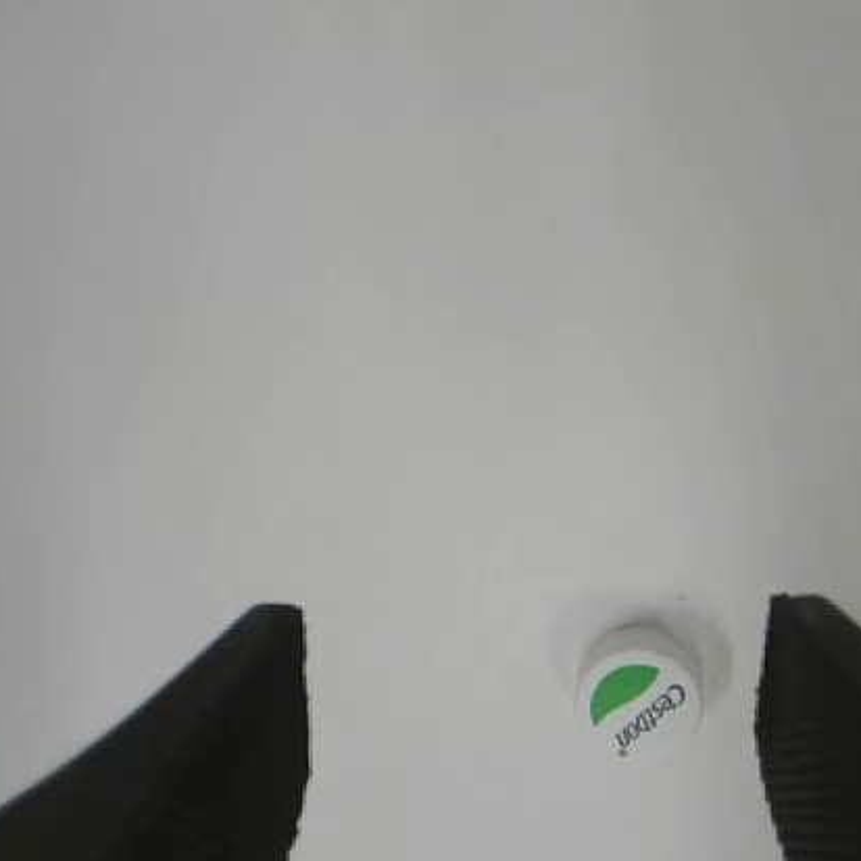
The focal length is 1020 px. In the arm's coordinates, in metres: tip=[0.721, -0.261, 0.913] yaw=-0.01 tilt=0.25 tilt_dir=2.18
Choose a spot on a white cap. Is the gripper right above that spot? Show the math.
White cap: pixel (638, 699)
Where the gripper would land: (607, 432)
Gap right in the image ≈ 0.011 m
Gap up in the image ≈ -0.063 m
Image right, in the arm's axes = (cos(yaw), sin(yaw)) = (cos(-0.01), sin(-0.01)) = (1.000, -0.010)
Image up, in the arm's axes = (-sin(yaw), cos(yaw)) = (0.010, 1.000)
Move = gap right · image right + gap up · image up = 0.011 · (1.000, -0.010) + (-0.063) · (0.010, 1.000) = (0.010, -0.063) m
Goal = tip + move = (0.721, -0.261) + (0.010, -0.063) = (0.731, -0.324) m
Length of the move = √(0.010² + (-0.063)²) = 0.064 m
Lined up (within 0.02 m)? 0.064 ≥ 0.02, so no
